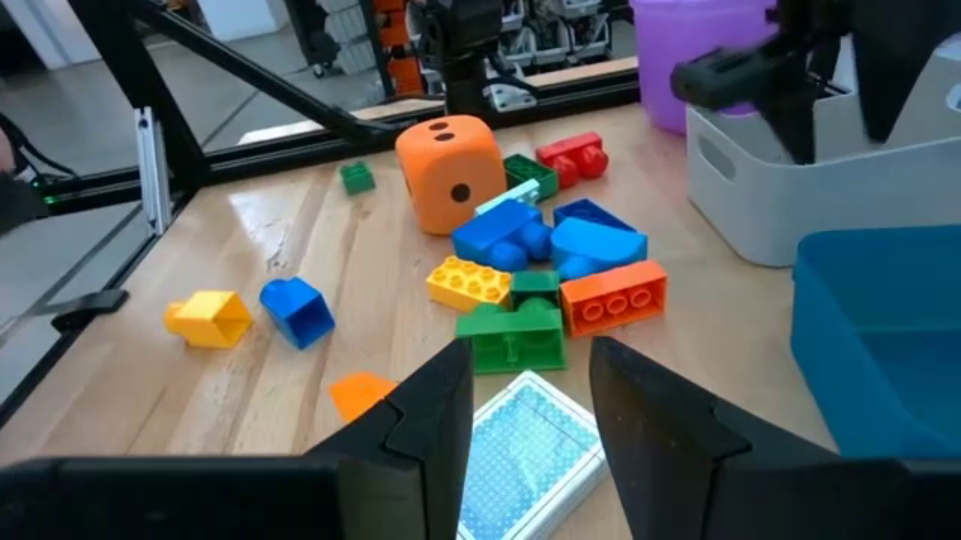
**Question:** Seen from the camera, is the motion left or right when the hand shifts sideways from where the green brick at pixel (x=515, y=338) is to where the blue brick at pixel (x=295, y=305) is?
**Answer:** left

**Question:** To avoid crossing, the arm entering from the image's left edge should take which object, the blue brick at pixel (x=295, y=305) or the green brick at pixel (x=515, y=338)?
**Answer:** the blue brick

